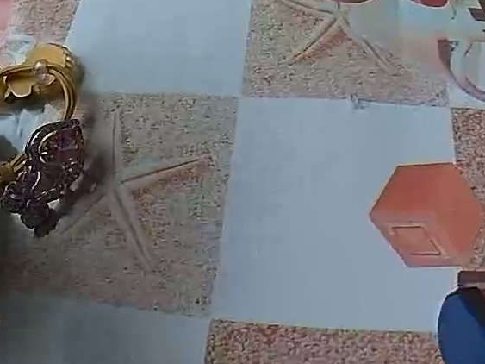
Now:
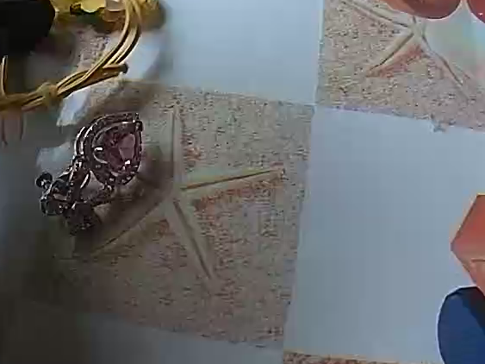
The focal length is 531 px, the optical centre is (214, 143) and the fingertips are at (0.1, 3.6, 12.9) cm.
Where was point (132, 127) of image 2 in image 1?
[72, 132]
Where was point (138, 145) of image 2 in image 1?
[80, 147]
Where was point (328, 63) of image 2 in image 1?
[253, 56]
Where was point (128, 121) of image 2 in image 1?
[69, 127]
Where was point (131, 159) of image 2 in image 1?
[75, 159]
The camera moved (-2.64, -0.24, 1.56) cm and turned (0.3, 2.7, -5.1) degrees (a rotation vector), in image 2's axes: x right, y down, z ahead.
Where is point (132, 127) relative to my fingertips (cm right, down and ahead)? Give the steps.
Same point in image 1: (72, 132)
Lens distortion: small
With the camera's turn undone = (72, 132) rotated by (-0.3, -2.7, 5.1) degrees = (46, 121)
Parallax in x = 46 − 132 = -86 px
Pixels from centre = 46 − 214 = -168 px
Depth = (focal length × move right − pixels from centre × move ahead) / parallax = (531 × (-2.64) − (-168) × 1.56) / (-86) = (-1401.84 − (-262.08)) / (-86) = -1139.76 / (-86) = 13.3 cm
Right of the camera = (x − centre x) × depth / focal length = (132 − 214) × 13.3 / 531 = -2.1 cm
Down from the camera = (y − centre y) × depth / focal length = (127 − 143) × 13.3 / 531 = -0.4 cm
From the fingertips = (right, down, depth) − fingertips = (-2.1, -0.4, 13.3) − (0.1, 3.6, 12.9) = (-2.2, -4.0, 0.4) cm
Between the fingers? no
